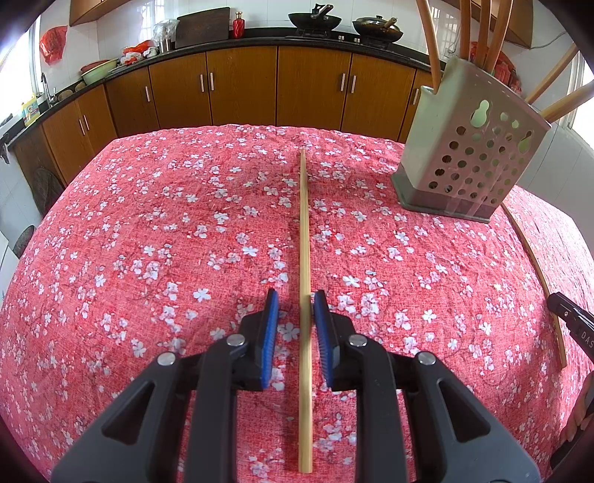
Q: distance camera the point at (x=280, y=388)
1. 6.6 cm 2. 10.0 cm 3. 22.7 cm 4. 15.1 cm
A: 2.
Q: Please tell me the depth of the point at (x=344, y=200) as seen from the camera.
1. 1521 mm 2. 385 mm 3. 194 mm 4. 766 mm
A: 3.
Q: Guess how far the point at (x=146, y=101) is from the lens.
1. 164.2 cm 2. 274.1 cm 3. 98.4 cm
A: 3.
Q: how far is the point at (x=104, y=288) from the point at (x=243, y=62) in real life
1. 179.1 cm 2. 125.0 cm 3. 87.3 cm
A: 2.
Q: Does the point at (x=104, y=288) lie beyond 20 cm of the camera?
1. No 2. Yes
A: 1.
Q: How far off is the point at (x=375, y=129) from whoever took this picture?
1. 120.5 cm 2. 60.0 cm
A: 1.
